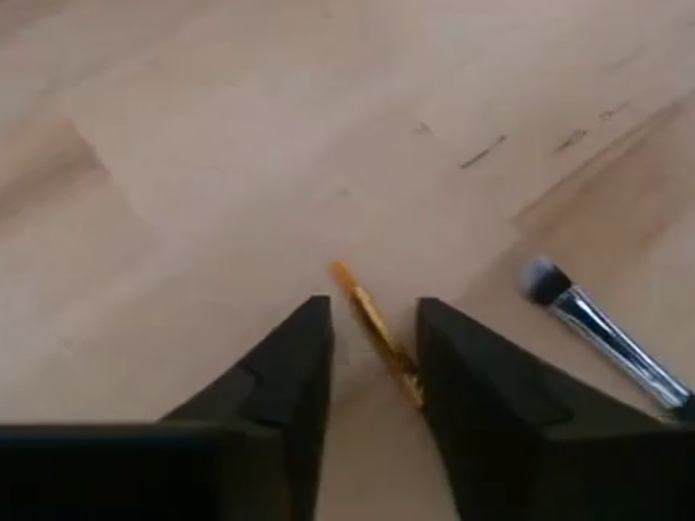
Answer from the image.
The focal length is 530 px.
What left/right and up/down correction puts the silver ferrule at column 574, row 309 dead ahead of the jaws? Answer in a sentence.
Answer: The in-plane displacement between the gripper axis and the silver ferrule at column 574, row 309 amounts to 0.042 m right and 0.002 m up.
